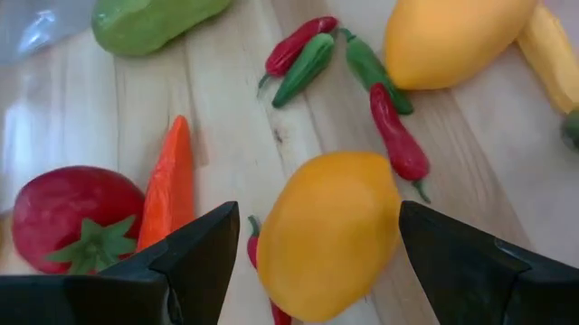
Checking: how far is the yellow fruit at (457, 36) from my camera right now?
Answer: about 124 millimetres
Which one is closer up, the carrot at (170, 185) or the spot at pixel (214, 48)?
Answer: the carrot at (170, 185)
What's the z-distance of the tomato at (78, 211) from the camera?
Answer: about 151 millimetres
